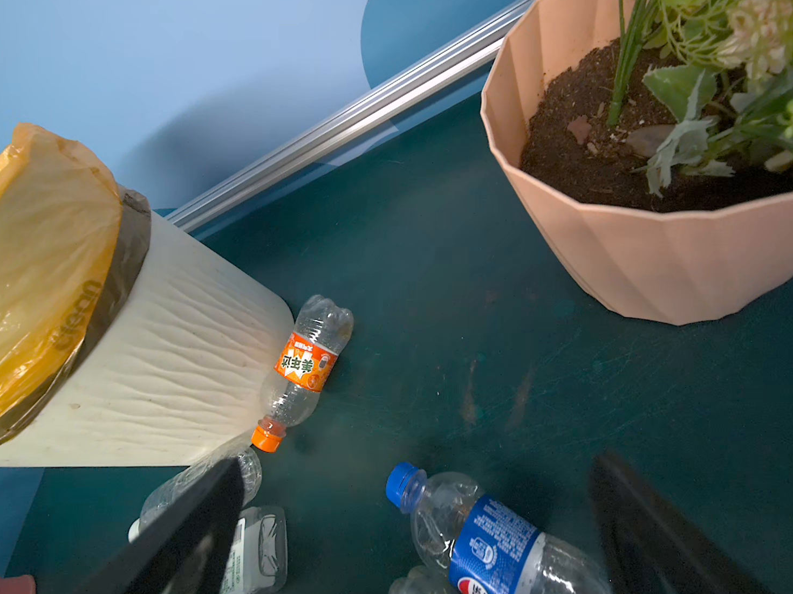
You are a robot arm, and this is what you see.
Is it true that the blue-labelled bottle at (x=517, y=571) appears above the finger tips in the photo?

no

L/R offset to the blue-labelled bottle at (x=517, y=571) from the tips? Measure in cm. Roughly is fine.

right by 7

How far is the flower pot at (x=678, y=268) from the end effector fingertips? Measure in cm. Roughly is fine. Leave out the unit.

16

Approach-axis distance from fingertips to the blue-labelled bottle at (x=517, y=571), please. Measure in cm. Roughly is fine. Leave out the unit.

6

